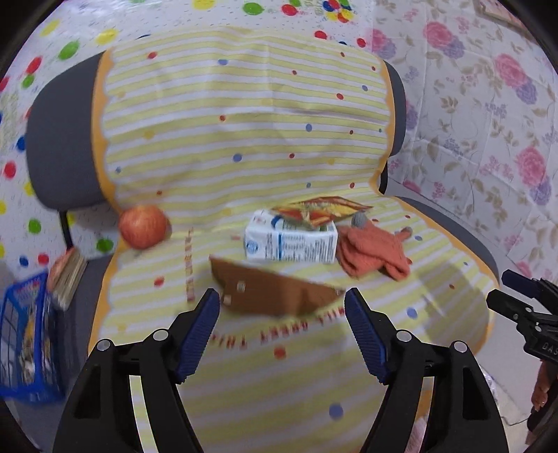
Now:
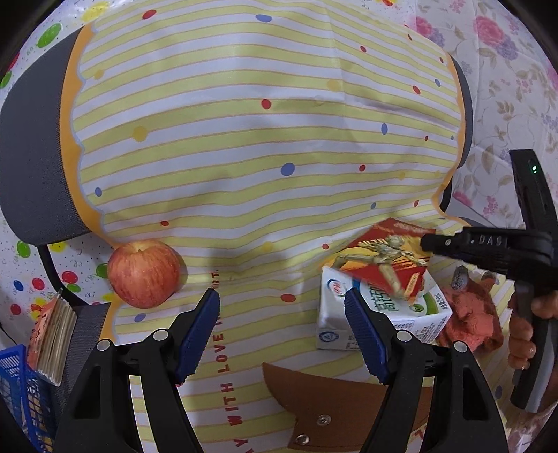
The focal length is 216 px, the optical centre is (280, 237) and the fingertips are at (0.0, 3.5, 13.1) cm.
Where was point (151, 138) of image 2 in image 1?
[155, 138]
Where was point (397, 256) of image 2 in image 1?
[317, 209]
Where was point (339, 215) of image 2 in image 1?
[279, 190]
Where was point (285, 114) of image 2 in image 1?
[234, 123]
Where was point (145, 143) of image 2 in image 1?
[151, 140]
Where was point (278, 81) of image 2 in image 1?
[230, 103]
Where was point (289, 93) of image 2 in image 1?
[236, 110]
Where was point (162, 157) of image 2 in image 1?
[161, 149]
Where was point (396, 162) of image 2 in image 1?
[323, 151]
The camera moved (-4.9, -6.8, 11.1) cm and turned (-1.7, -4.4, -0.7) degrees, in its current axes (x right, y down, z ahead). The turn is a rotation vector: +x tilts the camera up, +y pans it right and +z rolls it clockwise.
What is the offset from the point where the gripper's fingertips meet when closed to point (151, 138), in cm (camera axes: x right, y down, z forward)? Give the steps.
Same point in image 1: (155, 138)
Lens distortion: too large to triangulate
Estimated depth ~ 14.4 cm
Right of the camera ~ -10.9 cm
Down from the camera ~ -8.4 cm
Offset = (right, down, depth) - fingertips = (-10.9, -8.4, 14.4) - (0.0, 3.5, 13.1) = (-10.9, -11.9, 1.3) cm
Between the fingers? no
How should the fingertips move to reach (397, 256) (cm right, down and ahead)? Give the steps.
Same point in image 1: (317, 209)
Lens distortion: too large to triangulate
Estimated depth ~ 18.8 cm
Right of the camera ~ 11.4 cm
Down from the camera ~ 1.8 cm
Offset = (right, down, depth) - fingertips = (11.4, 1.8, 18.8) - (0.0, 3.5, 13.1) = (11.4, -1.7, 5.7) cm
Between the fingers? no
